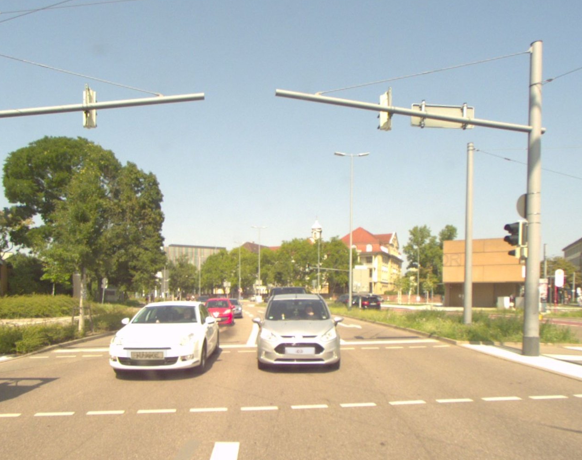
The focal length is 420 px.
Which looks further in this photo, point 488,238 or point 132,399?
point 488,238

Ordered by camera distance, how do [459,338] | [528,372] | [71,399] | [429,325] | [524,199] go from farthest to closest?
1. [429,325]
2. [459,338]
3. [524,199]
4. [528,372]
5. [71,399]

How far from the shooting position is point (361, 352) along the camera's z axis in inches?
463

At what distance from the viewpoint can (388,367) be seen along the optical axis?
947cm

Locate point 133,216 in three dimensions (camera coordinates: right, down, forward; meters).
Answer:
(-17.14, -1.49, 45.20)

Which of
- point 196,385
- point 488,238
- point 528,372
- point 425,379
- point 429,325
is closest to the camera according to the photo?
point 196,385

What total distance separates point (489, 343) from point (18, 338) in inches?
543

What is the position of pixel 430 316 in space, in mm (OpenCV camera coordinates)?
(6188, 3966, 19379)

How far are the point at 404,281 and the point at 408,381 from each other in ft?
198

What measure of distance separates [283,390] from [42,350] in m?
8.88

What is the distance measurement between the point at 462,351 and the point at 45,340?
494 inches

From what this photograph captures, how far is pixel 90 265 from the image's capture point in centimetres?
1621

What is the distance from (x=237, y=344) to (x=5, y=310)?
18.1 m

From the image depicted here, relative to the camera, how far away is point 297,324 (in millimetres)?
8928

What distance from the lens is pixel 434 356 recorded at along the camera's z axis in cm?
1103

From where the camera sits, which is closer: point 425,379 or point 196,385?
point 196,385

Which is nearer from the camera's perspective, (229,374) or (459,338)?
(229,374)

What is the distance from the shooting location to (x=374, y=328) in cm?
1930

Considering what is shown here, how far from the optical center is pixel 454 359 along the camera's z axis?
10.5 metres

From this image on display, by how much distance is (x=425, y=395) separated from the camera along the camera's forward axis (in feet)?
22.6

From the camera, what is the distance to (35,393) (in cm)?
674

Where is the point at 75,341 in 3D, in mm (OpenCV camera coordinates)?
(-7673, 3883, 13815)

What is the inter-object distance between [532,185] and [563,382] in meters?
4.79
